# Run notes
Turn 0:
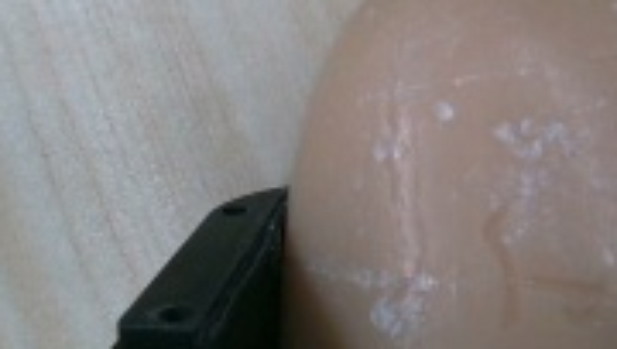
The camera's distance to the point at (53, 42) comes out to 115 mm.
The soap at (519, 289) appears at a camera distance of 69 mm.
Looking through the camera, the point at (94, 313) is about 115 mm away.
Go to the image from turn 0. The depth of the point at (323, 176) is 79 mm.
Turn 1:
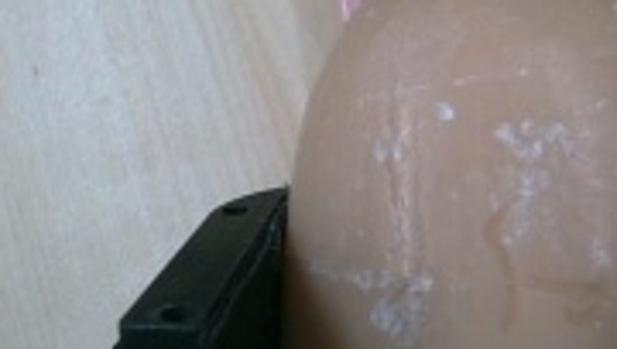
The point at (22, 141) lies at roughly 180 mm from the camera.
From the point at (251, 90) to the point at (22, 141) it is 53 mm.
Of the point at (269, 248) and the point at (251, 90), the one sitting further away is the point at (251, 90).
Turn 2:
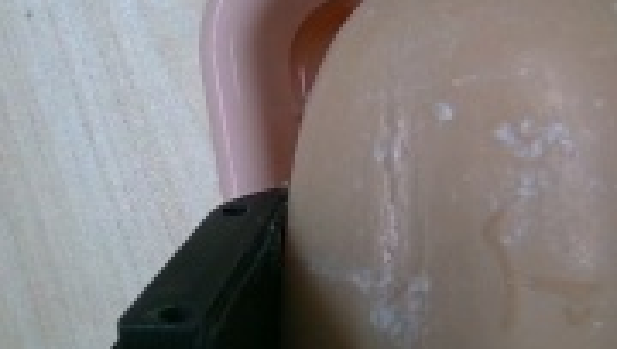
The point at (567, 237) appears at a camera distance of 71 mm.
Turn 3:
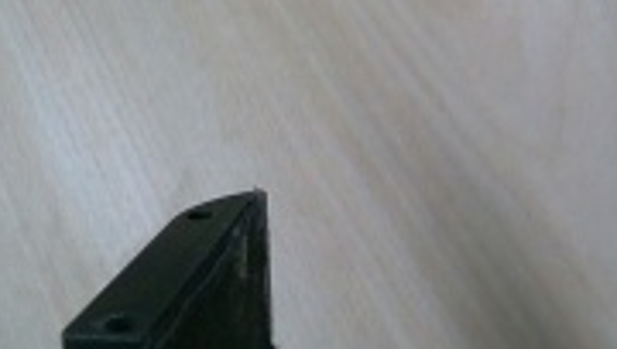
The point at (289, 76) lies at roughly 170 mm from the camera.
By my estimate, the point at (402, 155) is 161 mm from the camera.
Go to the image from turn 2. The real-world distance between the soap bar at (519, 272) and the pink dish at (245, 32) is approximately 58 mm.
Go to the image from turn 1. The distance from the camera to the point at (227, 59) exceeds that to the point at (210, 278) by 98 mm.
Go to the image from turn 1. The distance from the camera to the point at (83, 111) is 178 mm.
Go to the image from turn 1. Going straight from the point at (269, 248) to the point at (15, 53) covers 120 mm.
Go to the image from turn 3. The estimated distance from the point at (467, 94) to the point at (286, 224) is 49 mm.
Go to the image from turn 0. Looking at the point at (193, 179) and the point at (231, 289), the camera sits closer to the point at (231, 289).
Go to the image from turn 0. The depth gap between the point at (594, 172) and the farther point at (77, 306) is 45 mm.
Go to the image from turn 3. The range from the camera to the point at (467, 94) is 160 mm.
